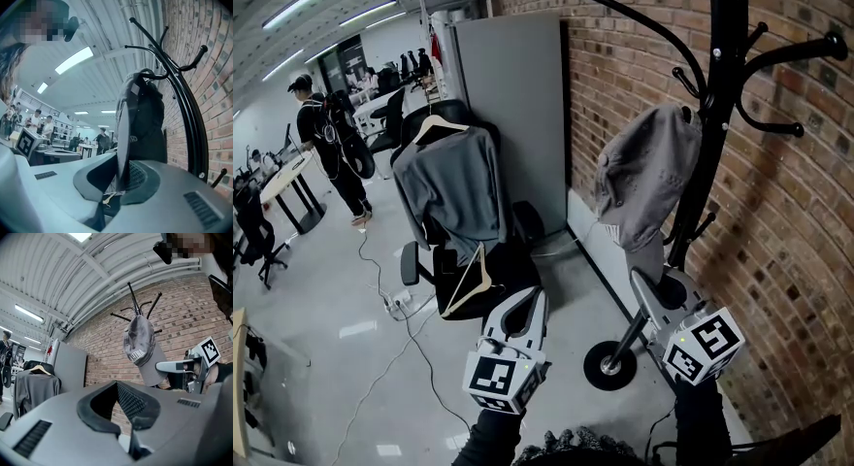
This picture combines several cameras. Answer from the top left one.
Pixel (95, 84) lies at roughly 2.25 m from the camera.
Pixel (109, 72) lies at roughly 1.78 m from the camera.
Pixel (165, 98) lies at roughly 1.03 m from the camera.
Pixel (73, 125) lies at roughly 4.80 m from the camera.
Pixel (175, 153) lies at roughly 0.60 m from the camera.
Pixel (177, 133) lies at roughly 0.63 m from the camera.
